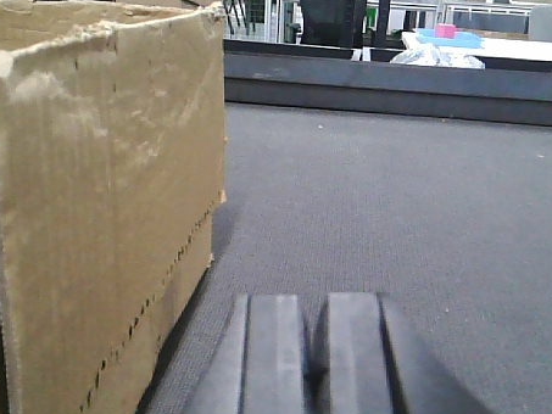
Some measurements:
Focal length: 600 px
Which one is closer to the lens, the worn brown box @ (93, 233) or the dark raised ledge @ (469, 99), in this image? The worn brown box.
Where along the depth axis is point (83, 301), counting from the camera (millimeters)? Roughly 229mm.
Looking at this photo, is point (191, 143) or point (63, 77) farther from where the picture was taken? Point (191, 143).
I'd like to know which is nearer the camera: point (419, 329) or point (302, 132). Point (419, 329).
